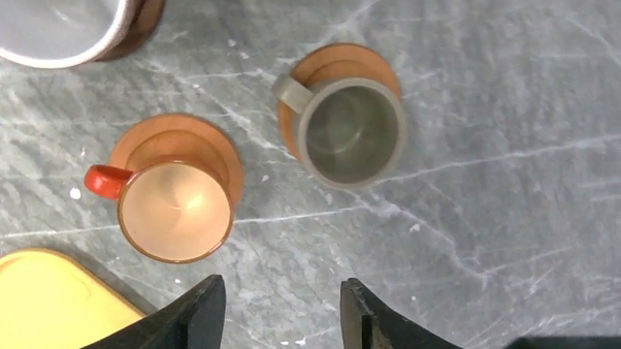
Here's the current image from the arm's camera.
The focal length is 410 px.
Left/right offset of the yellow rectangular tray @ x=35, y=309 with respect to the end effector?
It comes to 19.4cm left.
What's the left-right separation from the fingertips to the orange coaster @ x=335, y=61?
2.7cm right, approximately.
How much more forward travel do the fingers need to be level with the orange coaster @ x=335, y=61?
Approx. 17.9cm.
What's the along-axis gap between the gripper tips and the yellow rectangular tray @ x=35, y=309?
Close to 6.5cm.
